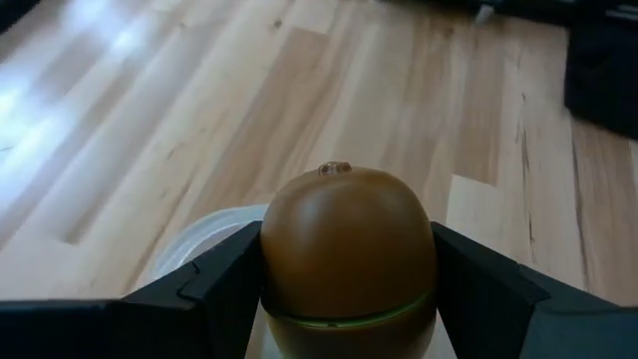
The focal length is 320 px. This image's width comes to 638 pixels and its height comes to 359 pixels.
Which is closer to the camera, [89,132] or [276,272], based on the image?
[276,272]

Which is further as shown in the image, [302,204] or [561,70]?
[561,70]

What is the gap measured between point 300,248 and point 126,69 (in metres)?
0.270

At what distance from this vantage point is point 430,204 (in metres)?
0.220

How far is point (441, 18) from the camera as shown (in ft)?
1.026

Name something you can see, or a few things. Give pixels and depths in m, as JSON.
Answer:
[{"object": "brown kiwi-like toy fruit", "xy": [348, 250], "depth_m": 0.080}]

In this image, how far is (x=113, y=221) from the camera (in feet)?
0.693

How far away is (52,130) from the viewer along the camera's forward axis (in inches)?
9.47

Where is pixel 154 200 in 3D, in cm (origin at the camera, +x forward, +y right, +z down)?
(21.8, -11.3, 1.3)

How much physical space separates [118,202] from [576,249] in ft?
1.012

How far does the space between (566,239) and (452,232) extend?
0.575ft

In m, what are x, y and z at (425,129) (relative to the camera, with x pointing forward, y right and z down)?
(0.252, 0.081, -0.041)

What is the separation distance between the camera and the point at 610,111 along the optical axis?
26.7cm

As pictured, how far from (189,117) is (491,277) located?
0.778ft

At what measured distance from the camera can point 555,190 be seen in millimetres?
234

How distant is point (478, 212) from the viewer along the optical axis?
220 millimetres

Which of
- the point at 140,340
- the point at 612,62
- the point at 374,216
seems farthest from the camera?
the point at 612,62

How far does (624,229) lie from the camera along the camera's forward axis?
0.730 ft
